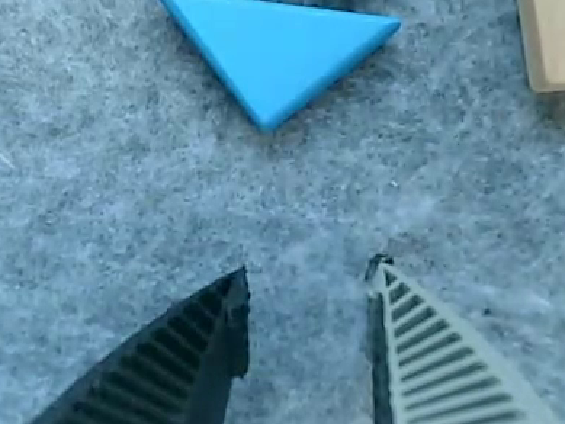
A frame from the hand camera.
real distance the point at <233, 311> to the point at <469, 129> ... 6 centimeters
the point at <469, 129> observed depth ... 13 centimeters
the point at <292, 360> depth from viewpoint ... 13 centimeters
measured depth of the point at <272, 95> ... 12 centimeters
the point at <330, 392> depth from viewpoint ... 13 centimeters
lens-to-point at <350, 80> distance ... 13 centimeters
